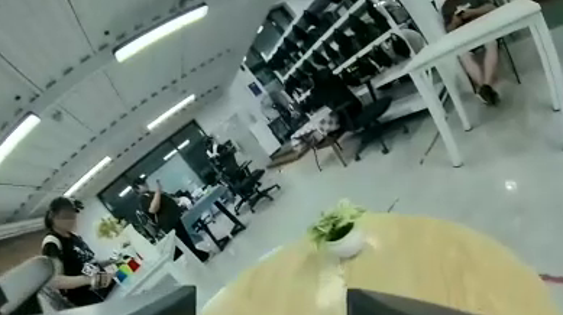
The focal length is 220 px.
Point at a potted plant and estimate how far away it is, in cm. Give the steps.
Pixel: (336, 231)
Edges: (320, 216), (364, 242)
Size in pixels = √((364 − 320)² + (242 − 216)²) = 51 px
Real size ≈ 7.5 cm
Depth = focal length × real size ÷ size in pixels = 220 × 7.5 ÷ 51 = 32.4 cm
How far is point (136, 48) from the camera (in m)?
1.910
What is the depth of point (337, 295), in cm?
26.8
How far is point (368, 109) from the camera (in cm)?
227.1
